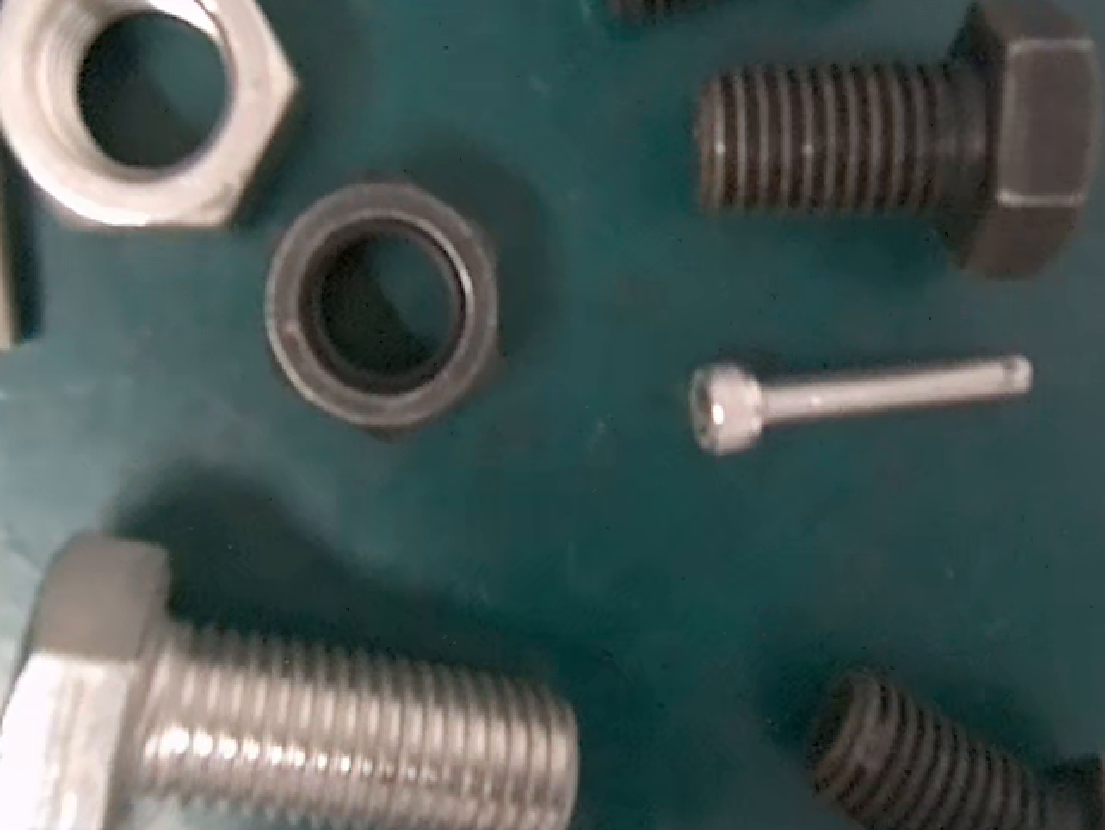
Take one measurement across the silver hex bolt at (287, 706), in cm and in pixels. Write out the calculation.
True size ≈ 4.9 cm
Edges: (12, 687), (576, 726)
Size in the image = sqrt((576 - 12)^2 + (726 - 687)^2) = 565 px
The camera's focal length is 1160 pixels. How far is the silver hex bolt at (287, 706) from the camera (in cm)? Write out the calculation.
Depth = focal length * true size / size in the image = 1160 * 4.9 / 565 = 10.1 cm
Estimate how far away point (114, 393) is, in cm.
11.3
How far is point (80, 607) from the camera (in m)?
0.10
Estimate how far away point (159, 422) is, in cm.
11.4
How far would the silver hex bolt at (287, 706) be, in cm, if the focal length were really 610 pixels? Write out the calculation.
Depth = focal length * true size / size in the image = 610 * 4.9 / 565 = 5.3 cm
